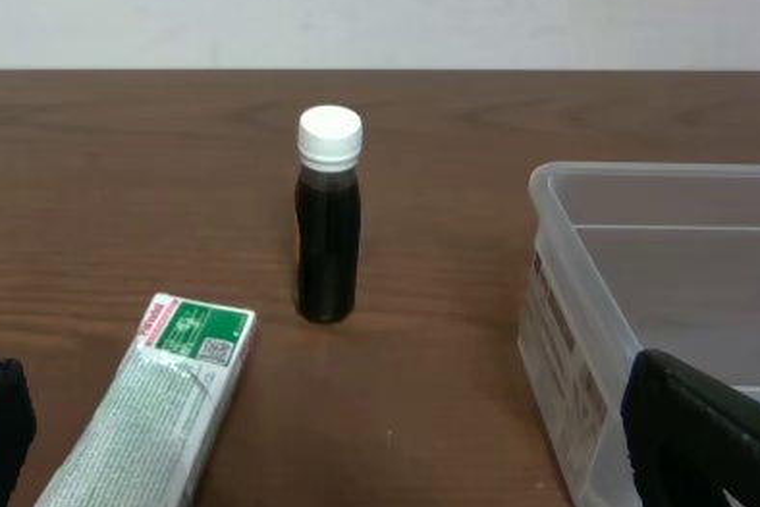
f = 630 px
Question: Would turning the camera left swing it away from or toward the container at (743, 268)?
Answer: Away from.

Question: If a printed copy of the photo were rotated by 180 degrees twice, where would the container at (743, 268) be, left or right?
Answer: Right.

Question: Which direction of camera yaw, left or right, would bring the box at (130, 469) closer to the middle of the image?
Answer: Left.

